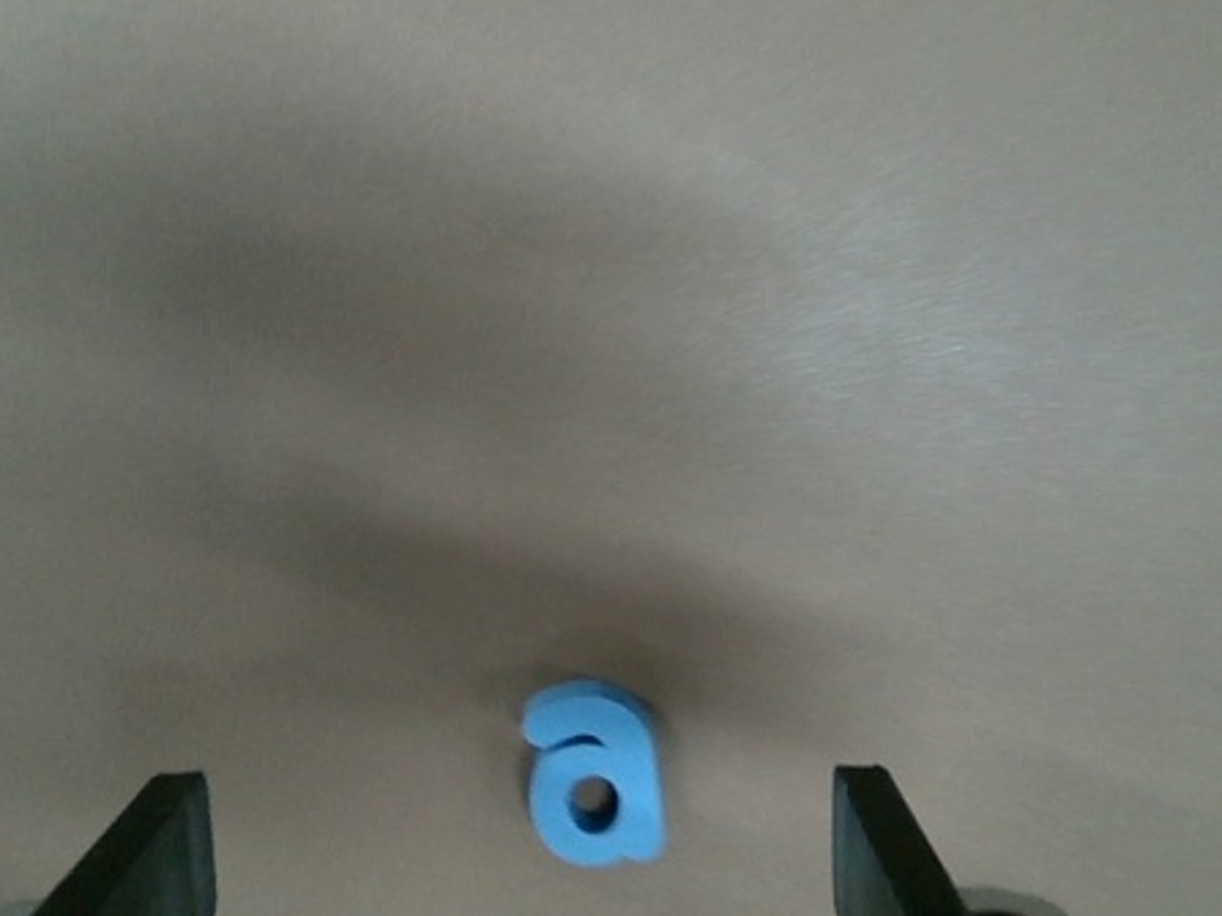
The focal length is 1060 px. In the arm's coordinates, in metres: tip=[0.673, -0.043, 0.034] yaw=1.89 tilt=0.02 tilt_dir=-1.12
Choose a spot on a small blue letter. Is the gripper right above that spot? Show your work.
Small blue letter: at (591, 731)
Spot straight below the gripper: (535, 707)
Error right in the image ~ 0.010 m
Error up in the image ~ -0.004 m
Image right, in the arm's axes = (cos(yaw), sin(yaw)) = (cos(1.89), sin(1.89)) = (-0.314, 0.949)
Image up, in the arm's axes = (-sin(yaw), cos(yaw)) = (-0.949, -0.314)
Move = error right * image right + error up * image up = 0.010 * (-0.314, 0.949) + (-0.004) * (-0.949, -0.314) = (0.001, 0.011) m
New position = tip + move = (0.673, -0.043) + (0.001, 0.011) = (0.674, -0.032) m
Distance to move = sqrt(0.001**2 + 0.011**2) = 0.011 m
Lined up (within 0.02 m)? 0.011 < 0.02, so yes
